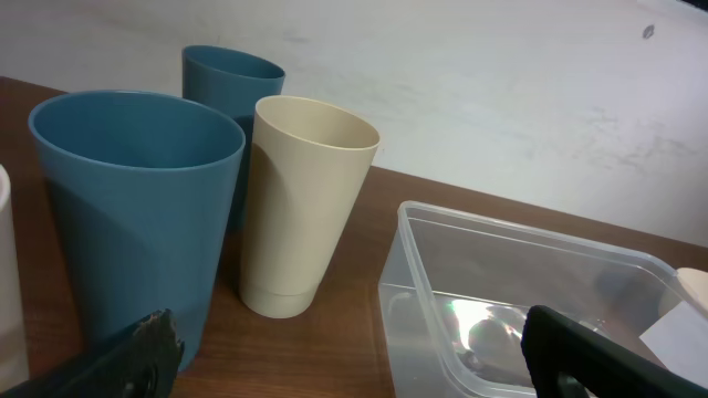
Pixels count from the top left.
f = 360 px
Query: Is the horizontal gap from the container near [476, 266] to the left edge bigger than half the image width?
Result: Yes
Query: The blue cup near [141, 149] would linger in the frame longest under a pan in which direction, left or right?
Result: Left
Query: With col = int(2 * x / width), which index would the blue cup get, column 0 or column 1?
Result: Column 0
